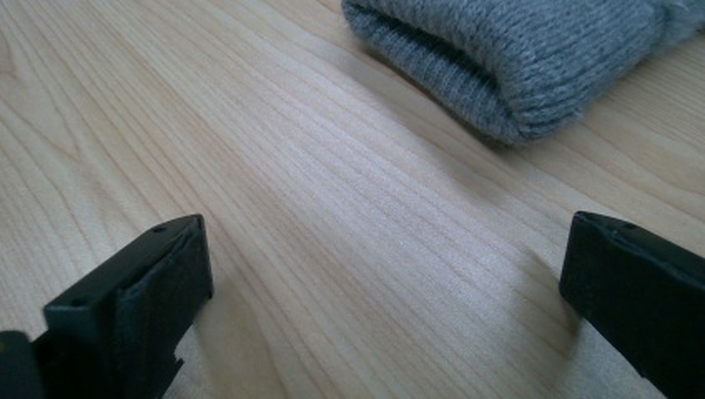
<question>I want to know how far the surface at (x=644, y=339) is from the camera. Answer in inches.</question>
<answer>2.5</answer>
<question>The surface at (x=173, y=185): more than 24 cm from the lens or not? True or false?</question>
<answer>false</answer>
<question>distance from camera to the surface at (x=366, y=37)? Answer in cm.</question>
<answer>12.5</answer>
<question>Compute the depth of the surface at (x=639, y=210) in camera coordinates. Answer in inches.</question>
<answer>4.2</answer>
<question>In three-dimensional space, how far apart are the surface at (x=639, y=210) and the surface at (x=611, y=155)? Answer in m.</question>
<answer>0.020</answer>
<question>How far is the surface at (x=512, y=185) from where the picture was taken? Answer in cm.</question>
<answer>11.0</answer>
